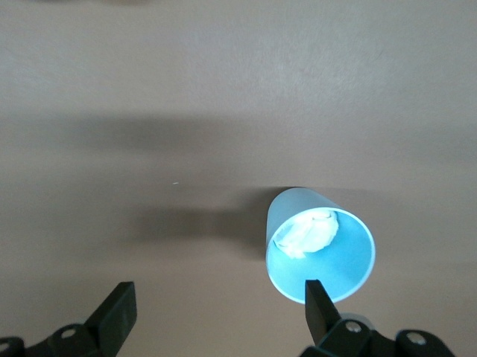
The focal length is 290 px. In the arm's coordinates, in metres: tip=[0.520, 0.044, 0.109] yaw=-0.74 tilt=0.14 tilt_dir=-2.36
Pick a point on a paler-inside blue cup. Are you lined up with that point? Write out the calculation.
Paler-inside blue cup: at (341, 264)
Going straight down, the gripper lands at: (228, 212)
Offset right in the image: about 0.089 m
Offset up in the image: about -0.022 m
Image right, in the arm's axes = (cos(yaw), sin(yaw)) = (cos(-0.74), sin(-0.74)) = (0.738, -0.674)
Image up, in the arm's axes = (-sin(yaw), cos(yaw)) = (0.674, 0.738)
Move = offset right * image right + offset up * image up = 0.089 * (0.738, -0.674) + (-0.022) * (0.674, 0.738) = (0.051, -0.076) m
Goal = tip + move = (0.520, 0.044) + (0.051, -0.076) = (0.571, -0.032) m
Distance to move = sqrt(0.051^2 + (-0.076)^2) = 0.092 m
Lined up (within 0.02 m)? 0.092 >= 0.02, so no
